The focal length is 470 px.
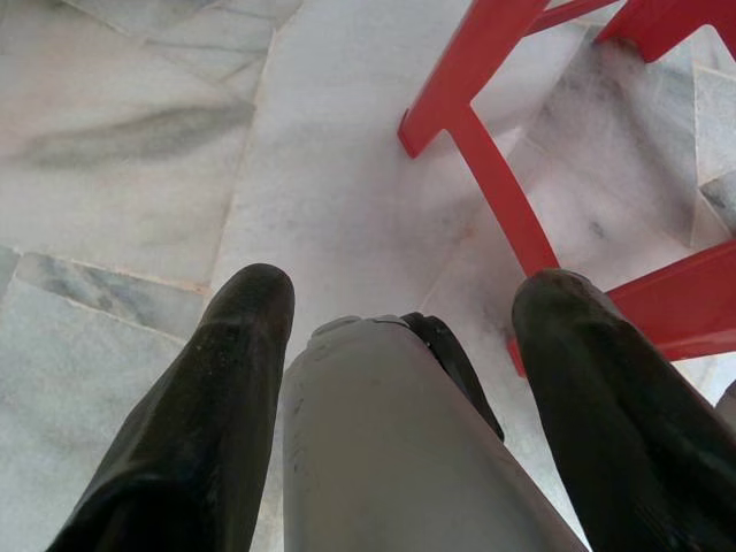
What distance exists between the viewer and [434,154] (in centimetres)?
53.8

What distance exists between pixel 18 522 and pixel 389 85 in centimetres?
58.1

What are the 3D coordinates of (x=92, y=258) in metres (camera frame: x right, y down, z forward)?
(-0.289, -0.018, 0.487)

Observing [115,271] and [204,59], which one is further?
[204,59]

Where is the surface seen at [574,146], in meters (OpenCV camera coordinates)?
(0.240, -0.152, 0.556)

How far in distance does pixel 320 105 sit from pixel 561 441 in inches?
20.43

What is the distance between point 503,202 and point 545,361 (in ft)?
1.161

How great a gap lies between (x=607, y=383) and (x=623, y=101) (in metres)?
0.624

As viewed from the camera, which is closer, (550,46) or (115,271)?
(115,271)

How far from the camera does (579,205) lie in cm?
54.3

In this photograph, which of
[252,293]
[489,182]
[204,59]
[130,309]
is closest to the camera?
[252,293]

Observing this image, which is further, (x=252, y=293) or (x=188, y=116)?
(x=188, y=116)

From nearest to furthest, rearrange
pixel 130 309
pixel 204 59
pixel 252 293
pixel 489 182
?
pixel 252 293
pixel 489 182
pixel 130 309
pixel 204 59

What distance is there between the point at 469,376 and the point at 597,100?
534mm

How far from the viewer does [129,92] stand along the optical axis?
525 mm

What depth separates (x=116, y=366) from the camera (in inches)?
18.52

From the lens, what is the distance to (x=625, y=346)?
70mm

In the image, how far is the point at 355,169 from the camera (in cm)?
52.7

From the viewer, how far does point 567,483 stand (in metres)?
0.081

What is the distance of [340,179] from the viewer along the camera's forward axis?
0.524m

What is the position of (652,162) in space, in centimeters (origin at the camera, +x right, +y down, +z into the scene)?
(34.0, -13.6, 56.6)

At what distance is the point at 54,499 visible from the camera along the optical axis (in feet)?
1.456

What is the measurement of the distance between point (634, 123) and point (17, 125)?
705mm
